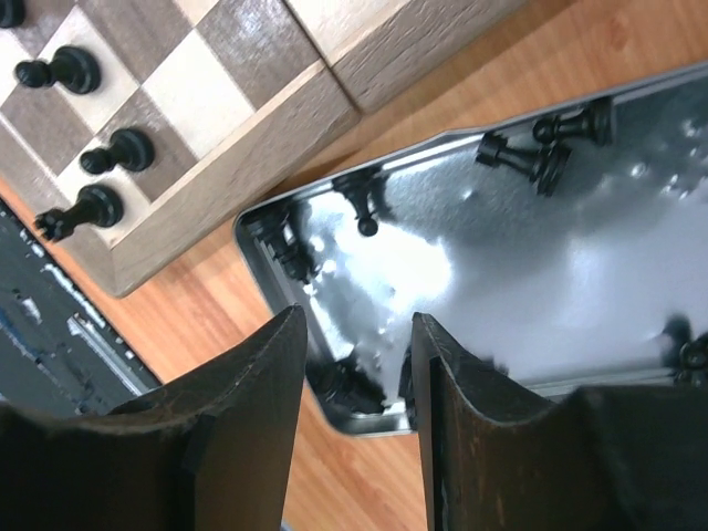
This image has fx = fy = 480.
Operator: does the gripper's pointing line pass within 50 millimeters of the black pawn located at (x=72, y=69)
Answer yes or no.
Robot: No.
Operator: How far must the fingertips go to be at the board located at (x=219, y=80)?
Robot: Approx. 88 millimeters.
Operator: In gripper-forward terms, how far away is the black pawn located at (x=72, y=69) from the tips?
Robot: Approx. 67 millimeters.
